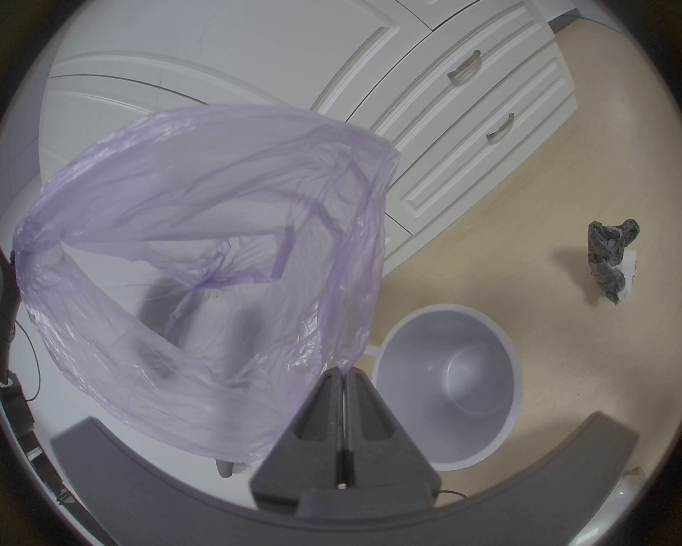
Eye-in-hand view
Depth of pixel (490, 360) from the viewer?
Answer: Its depth is about 310 millimetres.
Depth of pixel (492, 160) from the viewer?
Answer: Its depth is about 365 millimetres.
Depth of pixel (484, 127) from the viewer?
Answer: Its depth is about 303 millimetres.
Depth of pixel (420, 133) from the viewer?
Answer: Its depth is about 331 millimetres.
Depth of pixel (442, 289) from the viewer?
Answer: Its depth is about 499 millimetres.
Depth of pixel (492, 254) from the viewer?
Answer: Its depth is about 401 millimetres.
